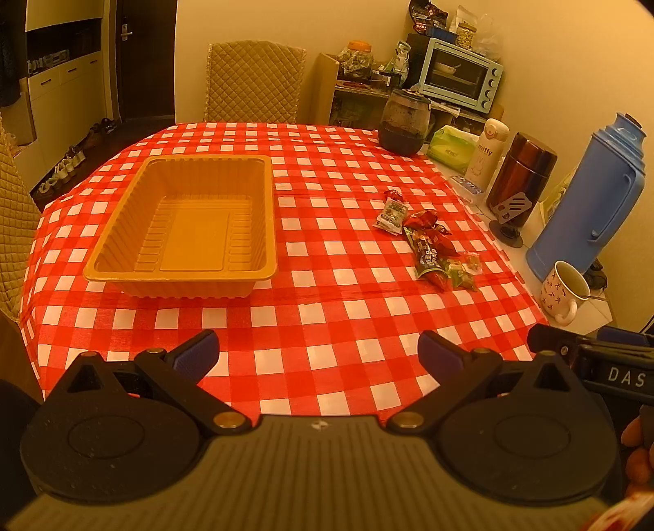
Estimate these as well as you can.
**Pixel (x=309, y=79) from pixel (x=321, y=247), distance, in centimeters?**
Around 131.4 cm.

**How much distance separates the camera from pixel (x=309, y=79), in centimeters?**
139.0 cm, roughly.

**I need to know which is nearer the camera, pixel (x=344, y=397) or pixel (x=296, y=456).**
That would be pixel (x=296, y=456).

